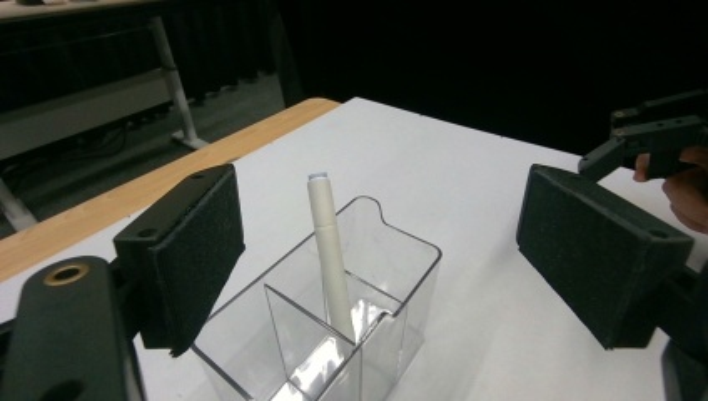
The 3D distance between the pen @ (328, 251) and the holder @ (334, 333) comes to 5.0 cm.
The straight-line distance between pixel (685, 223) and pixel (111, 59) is 215.5 cm.
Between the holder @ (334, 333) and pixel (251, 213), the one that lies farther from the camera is pixel (251, 213).
